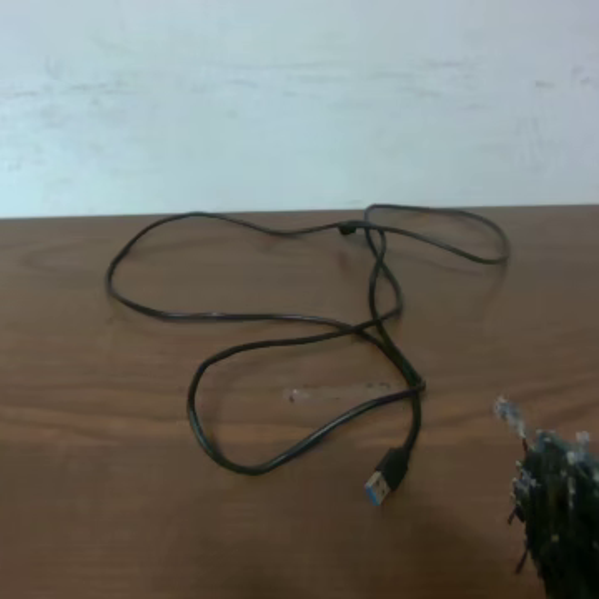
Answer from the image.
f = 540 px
Input: Looking at the image, how far left or right of the fingertips is the small USB plug located at <388, 475>? Report lengths in cm. Use signs: + is right.
Output: 8.0
Input: Would the small USB plug located at <388, 475> remain out ahead of the end effector after it moves 10 cm forward? (Y/N)
Output: Y
